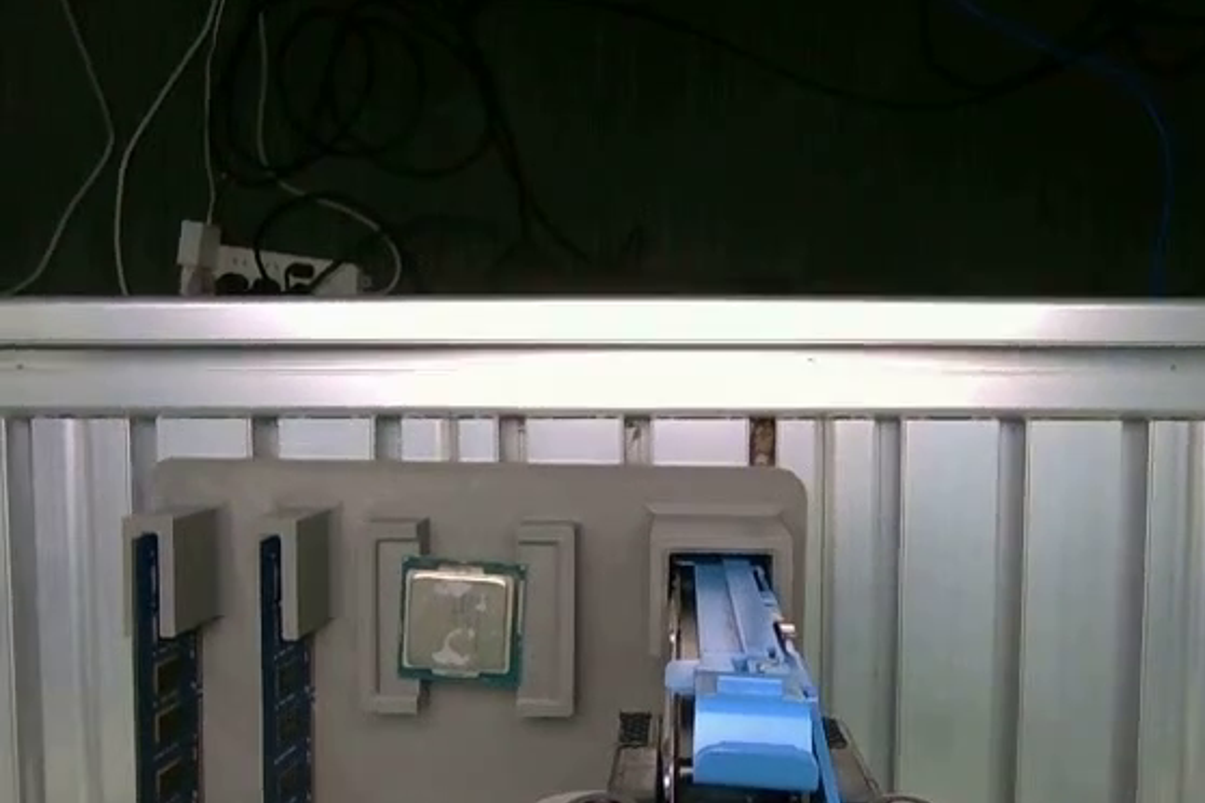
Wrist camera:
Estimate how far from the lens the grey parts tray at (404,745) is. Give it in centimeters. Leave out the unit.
27.1
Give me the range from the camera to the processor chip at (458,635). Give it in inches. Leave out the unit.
10.1
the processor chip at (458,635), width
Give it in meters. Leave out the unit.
0.034
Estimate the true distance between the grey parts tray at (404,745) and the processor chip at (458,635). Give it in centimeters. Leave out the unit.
4.7
